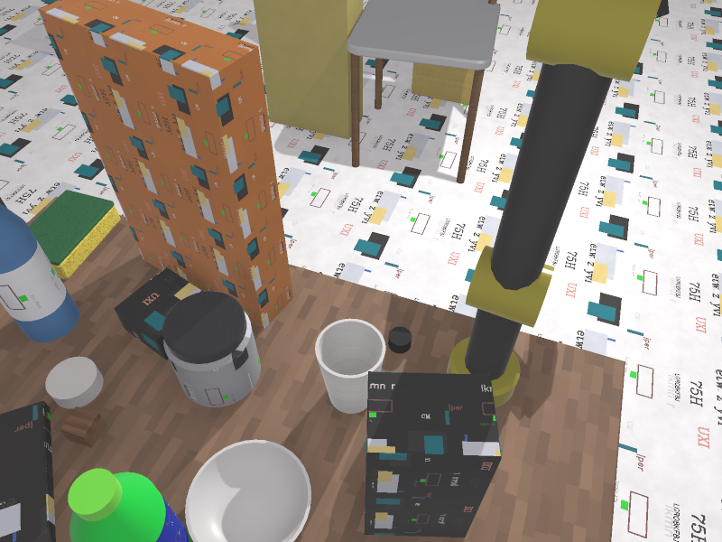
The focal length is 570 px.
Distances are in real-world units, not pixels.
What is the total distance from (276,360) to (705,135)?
2208 mm

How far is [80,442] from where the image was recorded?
547 millimetres

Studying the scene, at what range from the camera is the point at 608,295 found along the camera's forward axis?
1668 mm

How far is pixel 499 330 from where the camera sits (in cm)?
49.8

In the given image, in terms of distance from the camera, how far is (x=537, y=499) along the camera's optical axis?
52.0cm

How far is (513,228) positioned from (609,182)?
70.25 inches

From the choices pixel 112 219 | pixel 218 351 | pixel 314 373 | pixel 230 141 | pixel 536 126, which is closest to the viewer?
pixel 536 126

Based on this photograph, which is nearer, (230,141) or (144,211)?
(230,141)

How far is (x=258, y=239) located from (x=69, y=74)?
22.6cm

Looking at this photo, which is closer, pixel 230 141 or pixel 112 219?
pixel 230 141

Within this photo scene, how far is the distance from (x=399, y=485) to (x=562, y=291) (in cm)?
139.3

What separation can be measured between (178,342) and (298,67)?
1.686 m

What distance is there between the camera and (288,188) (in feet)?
6.491

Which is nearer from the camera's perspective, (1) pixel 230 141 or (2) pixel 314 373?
(1) pixel 230 141

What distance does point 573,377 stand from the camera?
0.605 m

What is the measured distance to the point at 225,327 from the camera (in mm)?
529

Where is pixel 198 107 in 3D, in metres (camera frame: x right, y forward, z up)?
(-0.126, 0.439, 0.126)

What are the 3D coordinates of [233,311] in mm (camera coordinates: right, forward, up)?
(-122, 541, -38)

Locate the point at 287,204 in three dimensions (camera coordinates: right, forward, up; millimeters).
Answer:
(-249, 1924, 224)

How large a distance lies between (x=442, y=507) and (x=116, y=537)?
235 mm

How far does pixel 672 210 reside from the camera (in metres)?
1.912

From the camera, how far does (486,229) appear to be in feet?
6.059

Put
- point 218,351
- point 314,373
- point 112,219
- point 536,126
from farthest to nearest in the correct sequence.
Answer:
point 112,219 → point 314,373 → point 218,351 → point 536,126
